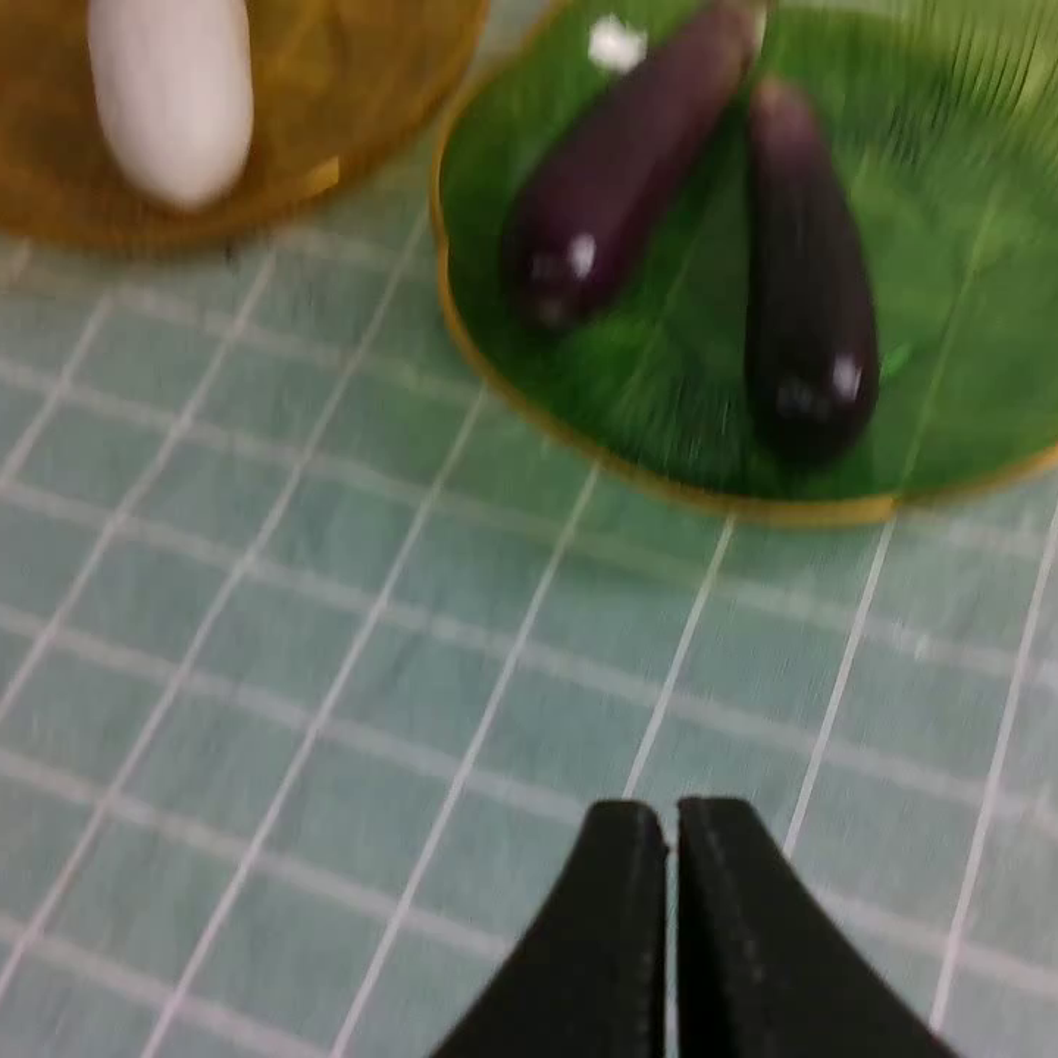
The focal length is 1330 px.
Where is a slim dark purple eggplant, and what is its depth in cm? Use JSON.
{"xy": [600, 188], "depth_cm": 42.8}
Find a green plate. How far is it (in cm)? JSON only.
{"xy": [1011, 144], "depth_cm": 47.2}
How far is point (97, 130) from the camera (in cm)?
52.1
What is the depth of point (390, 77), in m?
0.520
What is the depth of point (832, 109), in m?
0.490
